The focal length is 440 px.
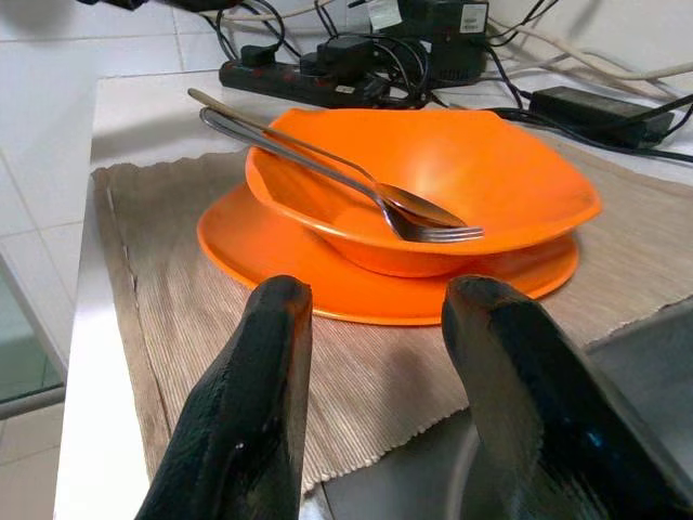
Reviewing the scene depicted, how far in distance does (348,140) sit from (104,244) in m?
0.18

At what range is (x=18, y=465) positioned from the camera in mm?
938

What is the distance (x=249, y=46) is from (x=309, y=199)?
472 millimetres

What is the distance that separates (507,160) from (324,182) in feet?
0.41

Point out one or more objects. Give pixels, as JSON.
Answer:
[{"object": "orange plate", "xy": [326, 284]}]

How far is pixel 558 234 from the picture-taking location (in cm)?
19.8

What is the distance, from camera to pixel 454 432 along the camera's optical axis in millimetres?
173

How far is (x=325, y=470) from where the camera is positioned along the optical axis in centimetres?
15.2

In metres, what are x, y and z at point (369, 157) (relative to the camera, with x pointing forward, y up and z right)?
(0.321, 0.071, 0.019)

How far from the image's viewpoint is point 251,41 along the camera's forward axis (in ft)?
2.33

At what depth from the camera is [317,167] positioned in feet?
0.94

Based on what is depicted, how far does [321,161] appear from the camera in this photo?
0.997 ft

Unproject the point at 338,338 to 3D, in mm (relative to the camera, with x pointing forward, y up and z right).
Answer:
(205, -40, -3)

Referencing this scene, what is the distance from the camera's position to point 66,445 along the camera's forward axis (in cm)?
16.8

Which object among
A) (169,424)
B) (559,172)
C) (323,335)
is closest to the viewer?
(169,424)

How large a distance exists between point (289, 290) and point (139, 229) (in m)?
0.24

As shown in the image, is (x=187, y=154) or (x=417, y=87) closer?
(x=187, y=154)

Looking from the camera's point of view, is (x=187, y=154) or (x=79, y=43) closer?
(x=187, y=154)
